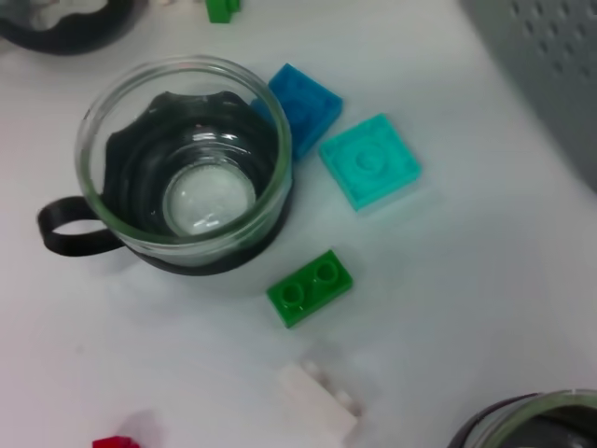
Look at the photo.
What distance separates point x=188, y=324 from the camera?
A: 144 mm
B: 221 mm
B: 221 mm
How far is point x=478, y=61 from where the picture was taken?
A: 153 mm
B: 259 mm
B: 259 mm
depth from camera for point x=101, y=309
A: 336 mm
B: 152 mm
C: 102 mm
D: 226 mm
D: 226 mm
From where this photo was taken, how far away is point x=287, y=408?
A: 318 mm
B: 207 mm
B: 207 mm
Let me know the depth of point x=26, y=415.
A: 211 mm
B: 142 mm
A: 211 mm
